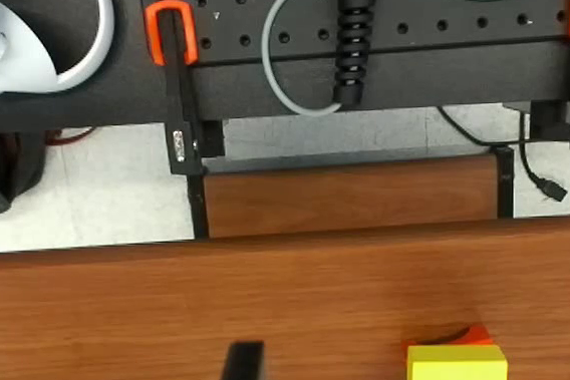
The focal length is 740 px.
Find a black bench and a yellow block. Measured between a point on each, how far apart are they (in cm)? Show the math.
Black bench: pixel (258, 89), depth ~ 50.2 cm
Yellow block: pixel (458, 375), depth ~ 47.1 cm
Offset in the image plane ~ 23.2 cm
Depth offset = 50.2 - 47.1 = 3.1 cm
Straight-line distance = sqrt(offset in the image plane**2 + depth offset**2) = sqrt(23.2**2 + 3.1**2) = 23.4 cm
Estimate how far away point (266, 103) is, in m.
0.51
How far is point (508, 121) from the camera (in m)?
1.25
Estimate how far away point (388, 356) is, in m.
0.53
